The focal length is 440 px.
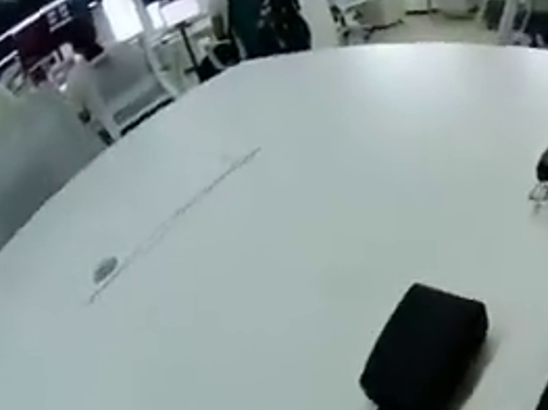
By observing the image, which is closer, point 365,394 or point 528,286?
point 365,394

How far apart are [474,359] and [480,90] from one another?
42.8 cm

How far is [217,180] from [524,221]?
376 mm

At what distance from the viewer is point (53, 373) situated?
0.398m

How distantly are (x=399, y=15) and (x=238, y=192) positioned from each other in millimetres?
4421

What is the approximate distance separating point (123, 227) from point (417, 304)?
0.451 meters

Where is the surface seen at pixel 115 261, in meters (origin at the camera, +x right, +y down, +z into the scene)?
(-0.195, 0.054, 0.514)

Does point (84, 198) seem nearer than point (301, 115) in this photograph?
No

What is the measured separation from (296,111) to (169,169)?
0.210m

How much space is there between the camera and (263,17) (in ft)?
9.059

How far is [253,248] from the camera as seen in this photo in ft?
1.328

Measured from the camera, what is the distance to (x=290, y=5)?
2792 millimetres

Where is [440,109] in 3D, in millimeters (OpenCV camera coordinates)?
(196, -126, 517)

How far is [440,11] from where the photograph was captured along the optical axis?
4023mm

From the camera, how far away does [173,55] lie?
3.422 metres

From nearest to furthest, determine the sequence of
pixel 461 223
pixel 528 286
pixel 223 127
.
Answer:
pixel 528 286
pixel 461 223
pixel 223 127

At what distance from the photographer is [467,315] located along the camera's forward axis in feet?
0.713

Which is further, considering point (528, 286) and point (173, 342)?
point (173, 342)

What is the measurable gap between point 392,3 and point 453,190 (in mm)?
4491

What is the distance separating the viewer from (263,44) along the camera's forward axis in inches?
110.00

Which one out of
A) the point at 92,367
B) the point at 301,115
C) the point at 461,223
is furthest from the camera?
the point at 301,115

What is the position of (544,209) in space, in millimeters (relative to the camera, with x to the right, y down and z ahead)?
(211, -6, 305)

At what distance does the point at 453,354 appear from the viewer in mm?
207
